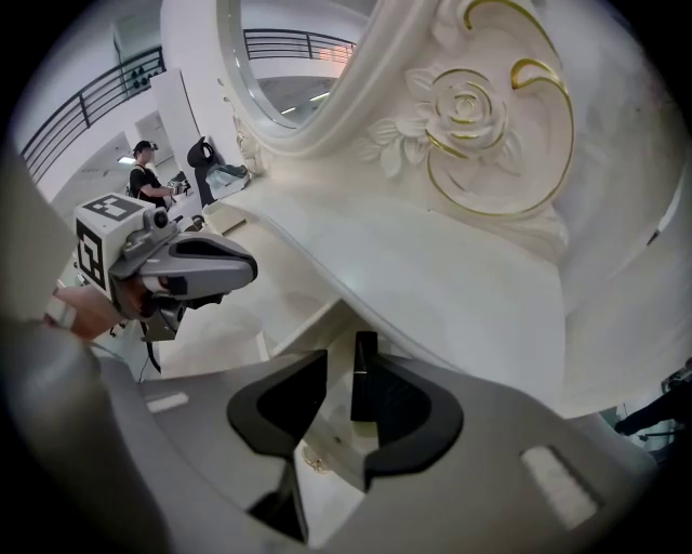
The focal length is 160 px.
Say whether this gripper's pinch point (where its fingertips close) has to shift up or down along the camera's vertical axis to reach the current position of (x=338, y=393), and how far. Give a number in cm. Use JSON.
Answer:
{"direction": "down", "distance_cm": 5.8}

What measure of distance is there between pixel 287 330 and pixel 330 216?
146mm

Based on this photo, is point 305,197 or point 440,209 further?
point 305,197

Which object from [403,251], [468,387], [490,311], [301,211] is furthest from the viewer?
[301,211]

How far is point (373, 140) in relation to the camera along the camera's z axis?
14.8 centimetres

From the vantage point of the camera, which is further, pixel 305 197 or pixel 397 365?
pixel 305 197

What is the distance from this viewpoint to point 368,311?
95 millimetres

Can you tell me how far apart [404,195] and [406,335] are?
0.494 ft

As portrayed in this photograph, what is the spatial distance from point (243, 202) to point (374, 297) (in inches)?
13.25

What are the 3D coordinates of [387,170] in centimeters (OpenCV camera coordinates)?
(4.2, -11.4, 16.2)

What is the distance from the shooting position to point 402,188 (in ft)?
0.536

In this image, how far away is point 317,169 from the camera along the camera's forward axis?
234 millimetres

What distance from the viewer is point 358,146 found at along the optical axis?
0.165 m

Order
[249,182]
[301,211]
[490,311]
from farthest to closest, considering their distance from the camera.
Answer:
[249,182] → [301,211] → [490,311]

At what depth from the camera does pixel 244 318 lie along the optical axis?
204mm

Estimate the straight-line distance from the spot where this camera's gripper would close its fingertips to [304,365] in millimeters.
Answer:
30

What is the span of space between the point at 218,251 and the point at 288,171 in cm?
24.8

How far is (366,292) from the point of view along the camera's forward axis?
0.337ft

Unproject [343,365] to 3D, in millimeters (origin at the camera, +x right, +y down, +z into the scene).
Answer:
(-6, 90, 146)

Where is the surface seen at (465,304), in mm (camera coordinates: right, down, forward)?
(71, 20, 88)

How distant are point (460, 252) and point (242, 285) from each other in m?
0.188

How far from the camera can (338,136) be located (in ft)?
0.537

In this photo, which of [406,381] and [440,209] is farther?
[440,209]

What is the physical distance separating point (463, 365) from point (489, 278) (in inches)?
2.67

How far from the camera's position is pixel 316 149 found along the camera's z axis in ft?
0.646

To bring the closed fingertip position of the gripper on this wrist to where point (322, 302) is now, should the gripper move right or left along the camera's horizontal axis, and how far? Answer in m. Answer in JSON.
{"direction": "left", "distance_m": 0.028}

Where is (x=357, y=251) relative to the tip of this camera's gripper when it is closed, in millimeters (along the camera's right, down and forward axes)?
(13, -70, 24)
